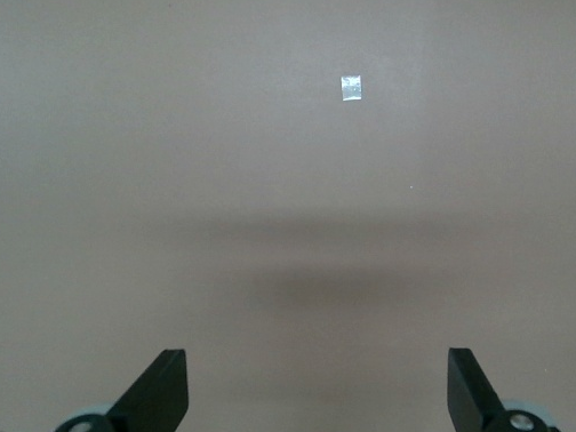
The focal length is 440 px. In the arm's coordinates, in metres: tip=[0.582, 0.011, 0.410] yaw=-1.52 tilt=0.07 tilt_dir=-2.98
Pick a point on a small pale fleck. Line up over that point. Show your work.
Small pale fleck: at (350, 82)
Where the gripper would land: (334, 190)
Error right in the picture ≈ 0.023 m
Error up in the picture ≈ 0.136 m
Picture right, in the arm's axes = (cos(yaw), sin(yaw)) = (cos(-1.52), sin(-1.52)) = (0.051, -0.999)
Picture up, in the arm's axes = (-sin(yaw), cos(yaw)) = (0.999, 0.051)
Move = error right * picture right + error up * picture up = 0.023 * (0.051, -0.999) + 0.136 * (0.999, 0.051) = (0.137, -0.016) m
New position = tip + move = (0.582, 0.011) + (0.137, -0.016) = (0.719, -0.005) m
Length of the move = sqrt(0.137^2 + (-0.016)^2) = 0.138 m
Lined up before moving (within 0.02 m)? 0.138 >= 0.02, so no
